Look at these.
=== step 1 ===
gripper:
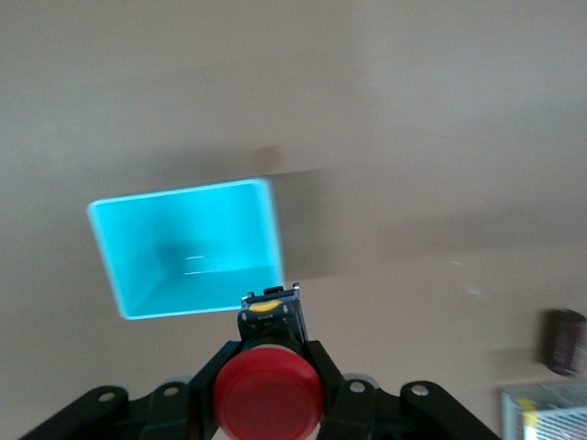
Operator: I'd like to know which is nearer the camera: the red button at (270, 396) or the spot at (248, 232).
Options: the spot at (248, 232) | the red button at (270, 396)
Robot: the red button at (270, 396)
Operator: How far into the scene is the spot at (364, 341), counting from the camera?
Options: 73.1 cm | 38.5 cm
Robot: 38.5 cm
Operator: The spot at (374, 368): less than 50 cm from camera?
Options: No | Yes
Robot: Yes
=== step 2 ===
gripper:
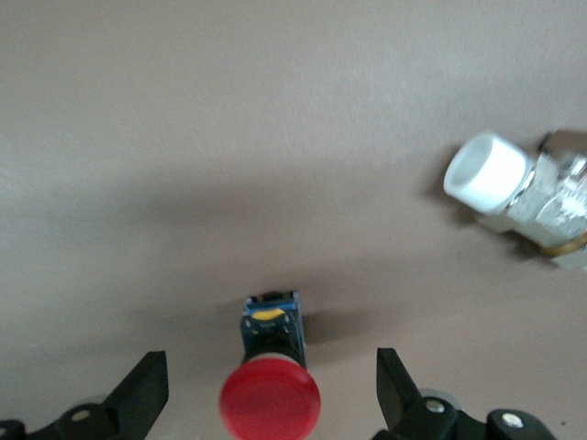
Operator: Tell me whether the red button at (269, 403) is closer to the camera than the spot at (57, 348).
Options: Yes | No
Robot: Yes
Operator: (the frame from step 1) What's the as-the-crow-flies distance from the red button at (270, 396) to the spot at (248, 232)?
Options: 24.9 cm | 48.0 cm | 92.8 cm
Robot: 24.9 cm
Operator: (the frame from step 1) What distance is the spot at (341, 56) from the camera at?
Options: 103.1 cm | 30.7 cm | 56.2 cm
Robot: 30.7 cm
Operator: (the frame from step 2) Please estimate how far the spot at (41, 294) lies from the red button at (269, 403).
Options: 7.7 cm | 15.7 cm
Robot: 15.7 cm
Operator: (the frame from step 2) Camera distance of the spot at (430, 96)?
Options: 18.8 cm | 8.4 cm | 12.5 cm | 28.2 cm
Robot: 18.8 cm
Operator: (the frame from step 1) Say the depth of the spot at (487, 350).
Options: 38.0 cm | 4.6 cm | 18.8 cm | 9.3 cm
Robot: 38.0 cm
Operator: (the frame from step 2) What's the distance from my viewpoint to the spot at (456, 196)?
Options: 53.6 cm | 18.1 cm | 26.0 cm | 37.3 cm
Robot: 18.1 cm
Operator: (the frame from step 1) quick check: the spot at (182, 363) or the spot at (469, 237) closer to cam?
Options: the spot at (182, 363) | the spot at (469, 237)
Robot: the spot at (469, 237)
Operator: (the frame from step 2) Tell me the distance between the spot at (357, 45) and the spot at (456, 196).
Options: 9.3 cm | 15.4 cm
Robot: 9.3 cm
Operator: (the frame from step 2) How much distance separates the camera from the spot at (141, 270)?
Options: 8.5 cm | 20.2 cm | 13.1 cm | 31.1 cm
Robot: 20.2 cm
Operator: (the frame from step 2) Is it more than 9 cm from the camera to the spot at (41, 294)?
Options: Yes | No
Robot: Yes
